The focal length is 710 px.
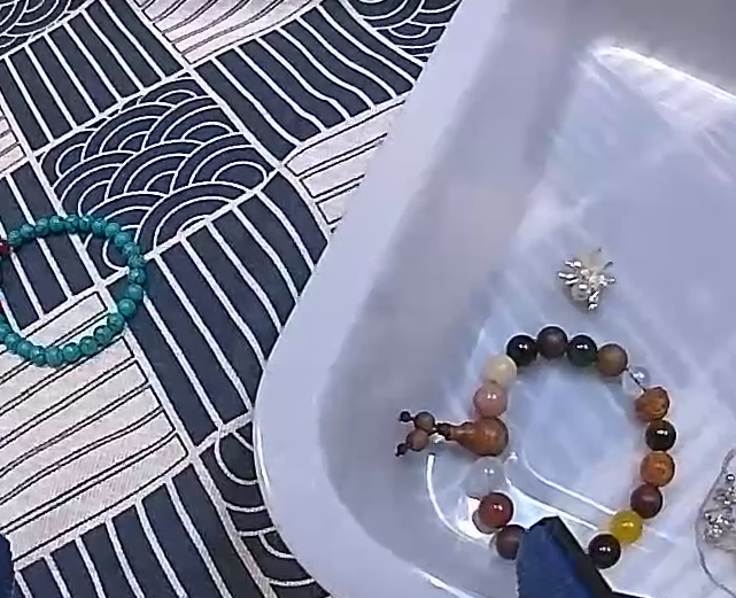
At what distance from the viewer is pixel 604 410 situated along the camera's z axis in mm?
207

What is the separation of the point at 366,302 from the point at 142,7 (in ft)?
0.74

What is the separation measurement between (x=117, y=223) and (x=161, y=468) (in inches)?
3.66

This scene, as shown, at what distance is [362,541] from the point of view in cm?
12.4

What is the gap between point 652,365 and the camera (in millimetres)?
217

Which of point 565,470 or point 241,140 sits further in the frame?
point 241,140

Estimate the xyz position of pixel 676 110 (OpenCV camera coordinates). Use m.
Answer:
(0.132, -0.079, 0.271)

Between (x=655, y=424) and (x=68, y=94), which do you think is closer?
(x=655, y=424)

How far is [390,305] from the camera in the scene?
15.7 centimetres

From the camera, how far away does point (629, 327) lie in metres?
0.22

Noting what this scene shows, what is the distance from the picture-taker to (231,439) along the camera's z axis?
201 mm

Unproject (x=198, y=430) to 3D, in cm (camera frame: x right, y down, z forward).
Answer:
(-5.0, 3.9, 20.1)

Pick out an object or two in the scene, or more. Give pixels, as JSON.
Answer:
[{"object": "brown bead bracelet", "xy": [574, 436]}]

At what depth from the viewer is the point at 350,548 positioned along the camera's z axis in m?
0.12

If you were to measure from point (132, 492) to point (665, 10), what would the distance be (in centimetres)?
27.9

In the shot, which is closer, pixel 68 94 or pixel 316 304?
pixel 316 304

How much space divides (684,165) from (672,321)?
7.1cm

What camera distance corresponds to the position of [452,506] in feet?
0.63
